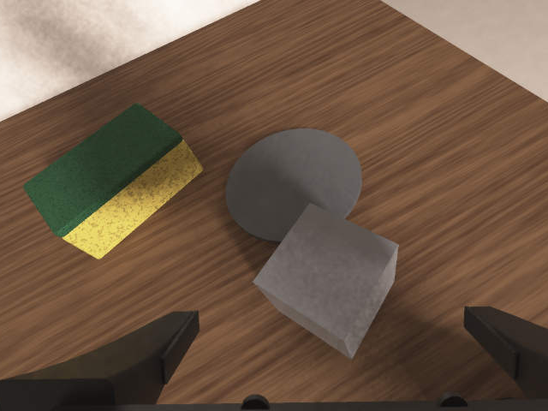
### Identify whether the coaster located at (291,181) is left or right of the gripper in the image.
left

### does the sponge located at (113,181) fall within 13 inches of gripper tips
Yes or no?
yes

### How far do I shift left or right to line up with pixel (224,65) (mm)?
left by 90 millimeters

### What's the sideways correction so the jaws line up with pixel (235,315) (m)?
left by 0.05 meters

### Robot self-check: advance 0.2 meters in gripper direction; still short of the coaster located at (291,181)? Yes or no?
no

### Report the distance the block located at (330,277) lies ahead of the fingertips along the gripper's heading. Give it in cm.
about 4 centimeters

